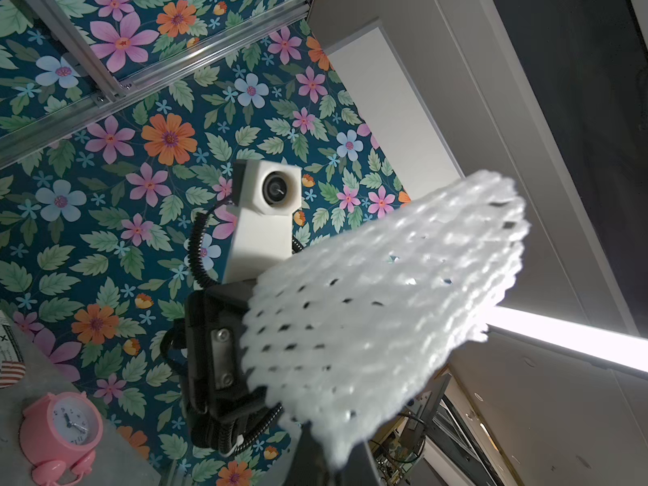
Input: Is the surface at (x=172, y=290) nearer to the point the photo was taken from than the surface at (x=441, y=163)?
A) No
B) Yes
Output: B
Input: Is the surface at (x=30, y=341) nearer to the point the photo was taken from than the surface at (x=280, y=118)?
A) Yes
B) No
Output: A
Input: Is the surface at (x=322, y=49) nearer to the point the photo was taken from than the surface at (x=19, y=200)?
A) No
B) Yes
Output: A
Input: What's the camera depth reading for the surface at (x=376, y=142)?
A) 834 millimeters
B) 417 millimeters
C) 1668 millimeters
Output: A
Input: So how far is the surface at (x=172, y=290) from the surface at (x=30, y=341)?
A) 442 millimeters
B) 777 millimeters
C) 143 millimeters
D) 251 millimeters
Output: D
